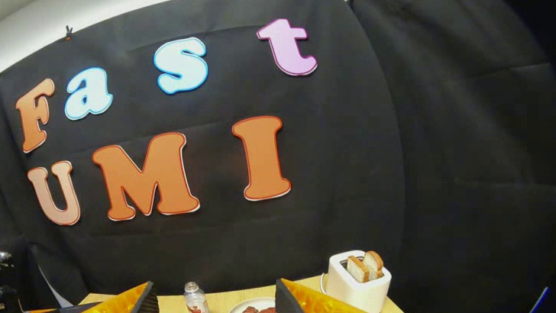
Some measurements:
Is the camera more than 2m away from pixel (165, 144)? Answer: No
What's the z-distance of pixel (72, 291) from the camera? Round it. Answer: 0.77m
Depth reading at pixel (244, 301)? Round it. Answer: 0.66m
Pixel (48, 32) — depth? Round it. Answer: 0.64m
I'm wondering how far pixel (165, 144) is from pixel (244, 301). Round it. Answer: 0.66m
